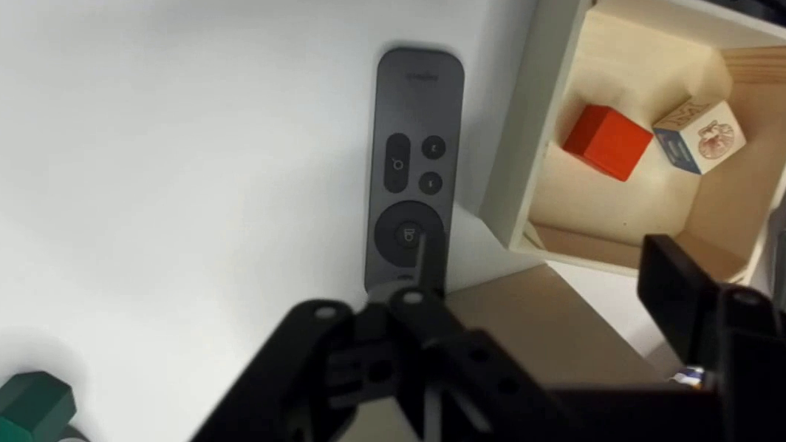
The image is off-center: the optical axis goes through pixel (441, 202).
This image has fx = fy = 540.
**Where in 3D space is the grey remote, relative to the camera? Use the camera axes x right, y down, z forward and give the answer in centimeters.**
(-1.1, -6.7, 28.7)

